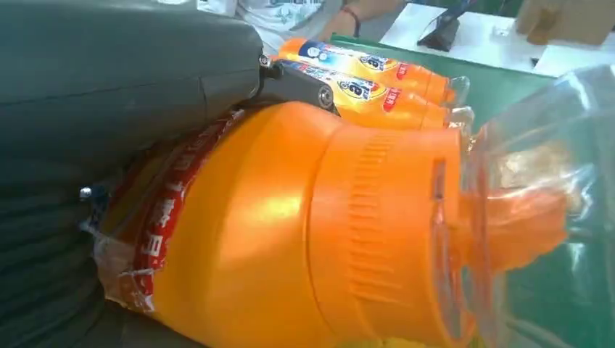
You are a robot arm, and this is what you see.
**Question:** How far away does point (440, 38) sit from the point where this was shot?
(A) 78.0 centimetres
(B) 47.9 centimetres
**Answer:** A

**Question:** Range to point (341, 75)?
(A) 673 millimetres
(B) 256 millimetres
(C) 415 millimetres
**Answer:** C

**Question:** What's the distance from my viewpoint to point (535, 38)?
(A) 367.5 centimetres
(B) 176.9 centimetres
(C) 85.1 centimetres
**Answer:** C

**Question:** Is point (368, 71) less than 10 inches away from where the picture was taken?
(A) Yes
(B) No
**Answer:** B

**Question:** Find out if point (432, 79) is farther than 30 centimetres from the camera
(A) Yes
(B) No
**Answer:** A

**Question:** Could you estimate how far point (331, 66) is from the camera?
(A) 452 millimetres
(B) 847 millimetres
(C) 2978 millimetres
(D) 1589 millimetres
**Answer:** A

